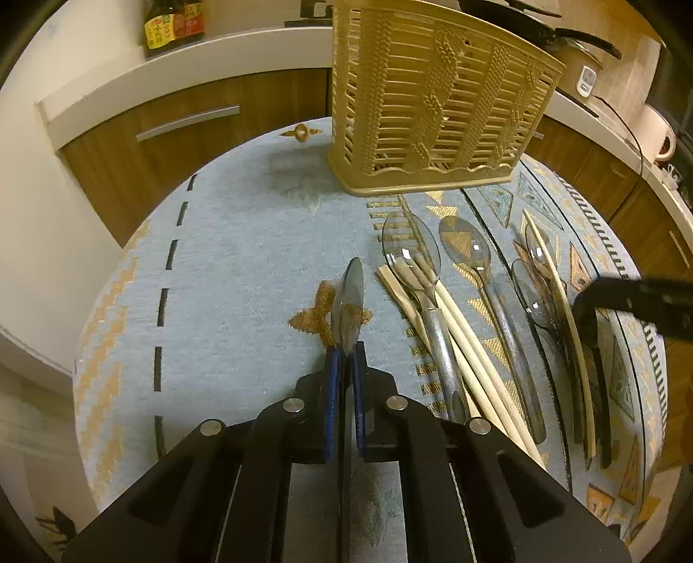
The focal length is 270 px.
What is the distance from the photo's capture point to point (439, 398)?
0.401ft

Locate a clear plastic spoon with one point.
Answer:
(348, 303)

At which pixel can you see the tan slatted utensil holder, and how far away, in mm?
[433, 100], 129 mm

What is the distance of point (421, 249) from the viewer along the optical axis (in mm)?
169

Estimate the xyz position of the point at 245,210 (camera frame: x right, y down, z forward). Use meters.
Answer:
(-0.074, -0.056, 0.180)

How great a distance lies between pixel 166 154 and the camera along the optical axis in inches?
10.23

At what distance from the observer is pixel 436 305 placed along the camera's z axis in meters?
0.142

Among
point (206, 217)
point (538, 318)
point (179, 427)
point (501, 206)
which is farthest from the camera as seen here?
point (501, 206)

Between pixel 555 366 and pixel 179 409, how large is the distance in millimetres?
228

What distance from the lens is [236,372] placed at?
0.406 ft

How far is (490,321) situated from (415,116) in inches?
5.38

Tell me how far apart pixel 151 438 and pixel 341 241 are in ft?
0.550

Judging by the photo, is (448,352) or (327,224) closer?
(448,352)

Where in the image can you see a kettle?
[658,129]

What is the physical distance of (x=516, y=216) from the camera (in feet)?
0.645

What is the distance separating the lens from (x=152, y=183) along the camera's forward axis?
0.951 feet

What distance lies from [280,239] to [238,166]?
0.340 ft

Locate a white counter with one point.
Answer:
[208, 52]

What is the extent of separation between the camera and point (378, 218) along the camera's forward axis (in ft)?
0.593

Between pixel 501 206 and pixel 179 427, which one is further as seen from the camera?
pixel 501 206

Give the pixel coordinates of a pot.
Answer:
[576, 52]

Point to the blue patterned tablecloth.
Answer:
(243,259)

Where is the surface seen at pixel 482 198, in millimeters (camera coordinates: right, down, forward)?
(120, -77, 203)
